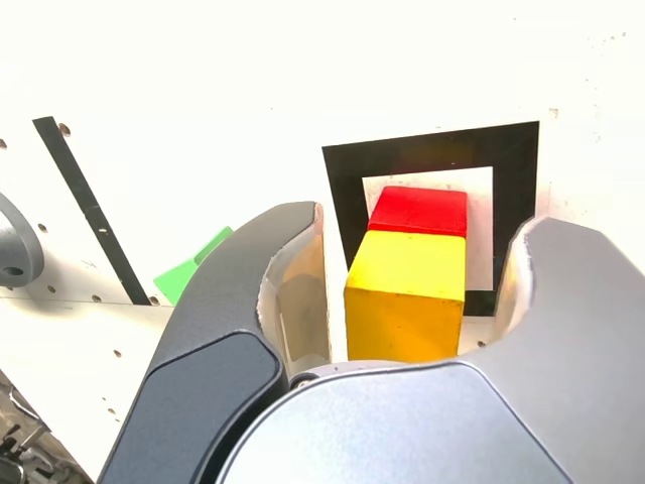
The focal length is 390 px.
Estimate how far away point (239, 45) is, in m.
0.185
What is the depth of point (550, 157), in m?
0.168
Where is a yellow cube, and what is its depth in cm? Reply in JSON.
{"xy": [405, 292], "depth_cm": 13.1}
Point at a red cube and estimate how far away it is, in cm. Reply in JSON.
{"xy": [419, 212], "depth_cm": 17.2}
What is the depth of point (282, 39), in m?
0.178
